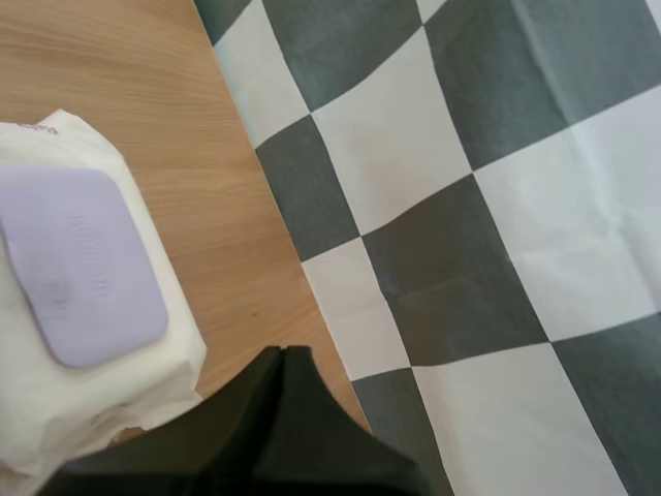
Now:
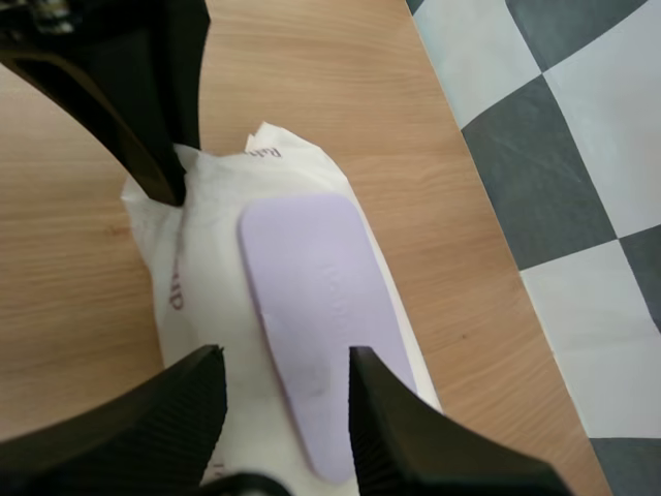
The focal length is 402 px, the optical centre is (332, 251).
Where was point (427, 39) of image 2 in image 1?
[225, 70]
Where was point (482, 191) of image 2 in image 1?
[272, 200]
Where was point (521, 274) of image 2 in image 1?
[302, 265]
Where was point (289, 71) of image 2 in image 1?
[93, 89]
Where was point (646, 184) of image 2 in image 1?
[373, 199]
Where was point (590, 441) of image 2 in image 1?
[351, 383]
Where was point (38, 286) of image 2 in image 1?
out of view
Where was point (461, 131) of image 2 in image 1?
[254, 151]
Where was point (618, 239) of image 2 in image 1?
[360, 236]
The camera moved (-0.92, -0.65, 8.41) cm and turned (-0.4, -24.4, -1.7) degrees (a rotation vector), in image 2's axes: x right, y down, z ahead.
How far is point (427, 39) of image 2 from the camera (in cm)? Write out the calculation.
In image 1: (225, 70)
Lens distortion: small
Without the rotation = (225, 70) rotated by (0.4, 24.4, 1.7) degrees = (405, 69)
Parallax in y = 69 − 39 = 30 px
Pixels from centre = 69 − 251 = -182 px
Depth = (focal length × move down − pixels from centre × move ahead) / parallax = (402 × (-0.65) − (-182) × 8.41) / 30 = (-261.3 − (-1530.62)) / 30 = 1269.32 / 30 = 42.3 cm
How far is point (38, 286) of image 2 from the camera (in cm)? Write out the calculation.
In image 1: out of view, so can't triangulate
Depth by eye ≈ 18.9 cm
